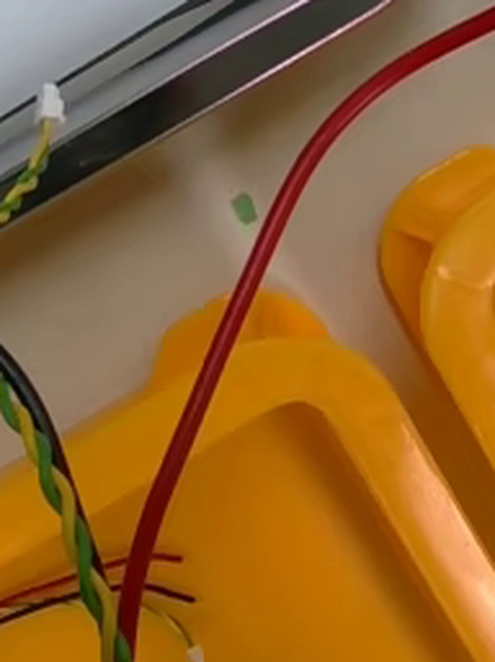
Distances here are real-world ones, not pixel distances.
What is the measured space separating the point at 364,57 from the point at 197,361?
89 mm

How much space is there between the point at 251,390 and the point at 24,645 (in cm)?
13.5

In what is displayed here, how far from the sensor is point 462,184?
0.836 ft

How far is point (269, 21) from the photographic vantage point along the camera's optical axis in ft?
0.742

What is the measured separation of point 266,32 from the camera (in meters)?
0.226

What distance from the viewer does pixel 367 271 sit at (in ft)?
0.926

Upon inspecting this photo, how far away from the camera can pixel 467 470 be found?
10.58 inches

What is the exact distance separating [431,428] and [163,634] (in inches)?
3.90

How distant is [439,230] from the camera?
0.247 metres

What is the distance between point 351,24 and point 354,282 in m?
0.078

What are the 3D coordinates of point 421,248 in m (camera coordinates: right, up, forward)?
(0.043, 0.021, 0.257)

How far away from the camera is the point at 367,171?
0.274m

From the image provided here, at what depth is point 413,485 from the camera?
0.225 meters

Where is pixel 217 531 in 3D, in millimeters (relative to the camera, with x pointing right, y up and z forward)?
(-9, -58, 295)

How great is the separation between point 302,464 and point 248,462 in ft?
0.050

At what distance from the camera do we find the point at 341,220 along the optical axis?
27.7 cm

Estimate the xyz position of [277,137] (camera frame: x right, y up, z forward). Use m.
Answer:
(0.007, 0.051, 0.268)

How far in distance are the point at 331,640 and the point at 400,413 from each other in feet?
0.384
